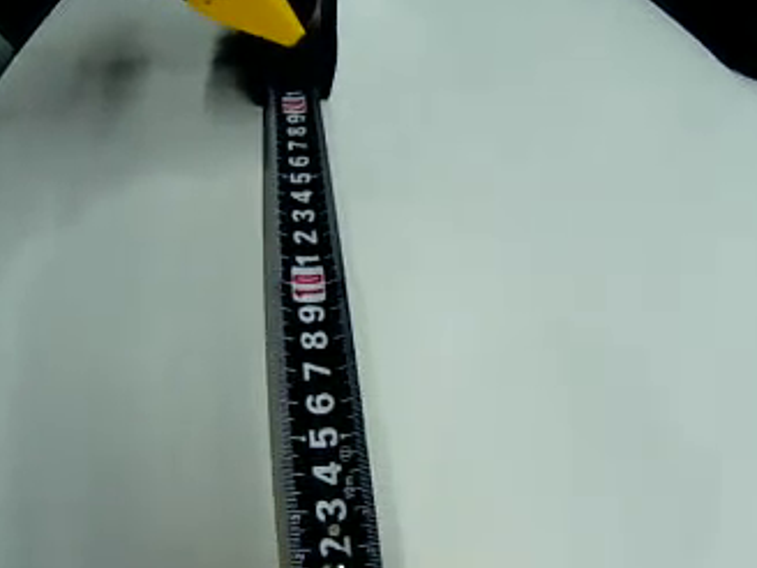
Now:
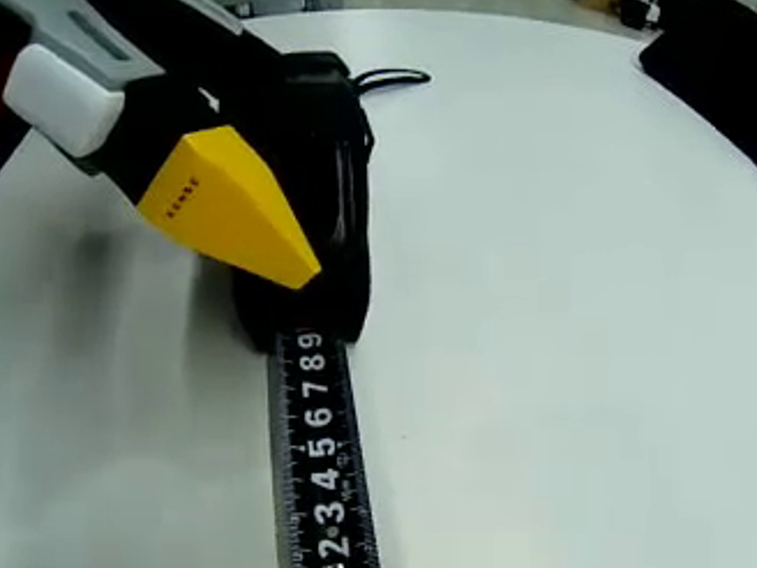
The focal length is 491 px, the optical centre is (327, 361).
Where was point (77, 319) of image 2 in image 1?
[112, 104]
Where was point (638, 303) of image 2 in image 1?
[558, 98]
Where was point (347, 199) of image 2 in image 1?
[322, 0]
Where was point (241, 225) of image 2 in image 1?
[253, 5]
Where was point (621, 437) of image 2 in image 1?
[536, 167]
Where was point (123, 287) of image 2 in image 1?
[149, 82]
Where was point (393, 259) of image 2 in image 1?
[359, 58]
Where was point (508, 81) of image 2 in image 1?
out of view
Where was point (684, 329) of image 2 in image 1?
[600, 119]
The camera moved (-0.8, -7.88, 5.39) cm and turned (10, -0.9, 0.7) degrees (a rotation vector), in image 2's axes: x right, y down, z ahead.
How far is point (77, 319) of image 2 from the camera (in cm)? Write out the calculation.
Same point in image 1: (112, 104)
Lens distortion: too large to triangulate
Depth by eye: about 18.8 cm
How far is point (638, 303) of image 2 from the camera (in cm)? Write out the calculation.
Same point in image 1: (558, 98)
Lens distortion: too large to triangulate
Depth by eye: about 18.1 cm
